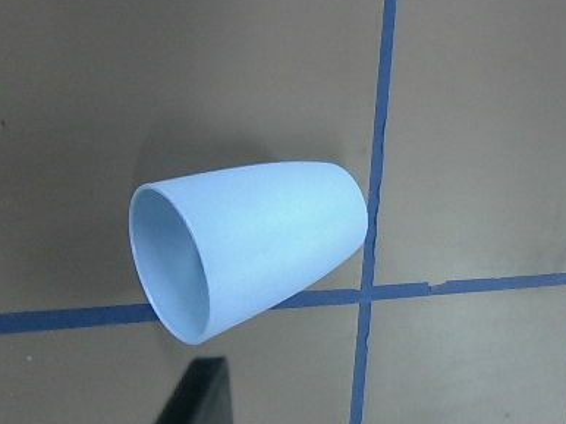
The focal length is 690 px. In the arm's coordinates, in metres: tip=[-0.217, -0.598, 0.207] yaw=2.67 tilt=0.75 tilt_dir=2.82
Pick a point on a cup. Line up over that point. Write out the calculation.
Cup: pixel (229, 241)
Going straight down, the gripper lands at: (95, 245)
Offset right in the picture ≈ 0.031 m
Offset up in the picture ≈ 0.007 m
Picture right, in the arm's axes = (cos(yaw), sin(yaw)) = (cos(2.67), sin(2.67)) = (-0.891, 0.454)
Picture up, in the arm's axes = (-sin(yaw), cos(yaw)) = (-0.454, -0.891)
Move = offset right × picture right + offset up × picture up = 0.031 × (-0.891, 0.454) + 0.007 × (-0.454, -0.891) = (-0.031, 0.008) m
Goal = tip + move = (-0.217, -0.598) + (-0.031, 0.008) = (-0.248, -0.590) m
Length of the move = √((-0.031)² + 0.008²) = 0.032 m
Already lined up (within 0.02 m)? 0.032 ≥ 0.02, so no
